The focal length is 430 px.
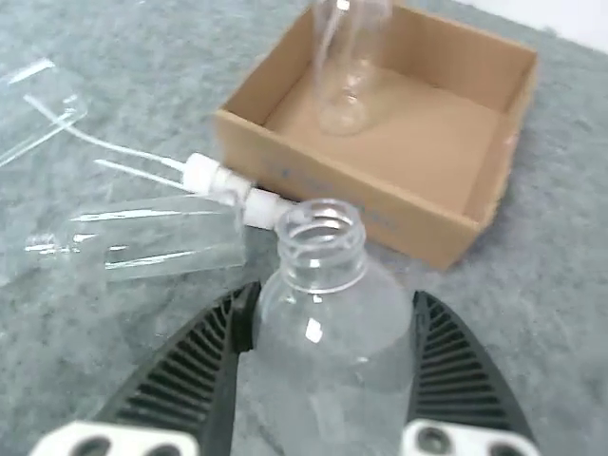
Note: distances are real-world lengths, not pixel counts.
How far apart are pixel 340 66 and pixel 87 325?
22.3 centimetres

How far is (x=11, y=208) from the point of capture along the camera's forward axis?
0.269 m

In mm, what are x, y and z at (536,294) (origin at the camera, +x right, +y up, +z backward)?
(132, -39, -255)

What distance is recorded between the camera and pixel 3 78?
0.336 m

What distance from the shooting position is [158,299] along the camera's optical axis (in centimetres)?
23.9

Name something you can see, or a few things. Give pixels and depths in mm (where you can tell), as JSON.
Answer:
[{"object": "upright clear bottle", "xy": [323, 249]}, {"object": "box", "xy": [380, 214], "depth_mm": 238}]

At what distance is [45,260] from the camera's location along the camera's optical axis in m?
0.250

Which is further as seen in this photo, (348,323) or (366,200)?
(366,200)

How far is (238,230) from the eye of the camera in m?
0.264

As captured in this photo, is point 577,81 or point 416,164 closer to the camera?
point 416,164

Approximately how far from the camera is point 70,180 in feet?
0.929

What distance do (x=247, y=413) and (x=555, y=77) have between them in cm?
36.4

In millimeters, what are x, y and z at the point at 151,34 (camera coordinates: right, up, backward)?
(-141, 169, -374)

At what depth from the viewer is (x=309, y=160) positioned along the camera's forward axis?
231mm

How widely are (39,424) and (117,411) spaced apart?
6.48 inches

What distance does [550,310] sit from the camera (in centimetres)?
25.0

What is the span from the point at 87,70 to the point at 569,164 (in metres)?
0.378
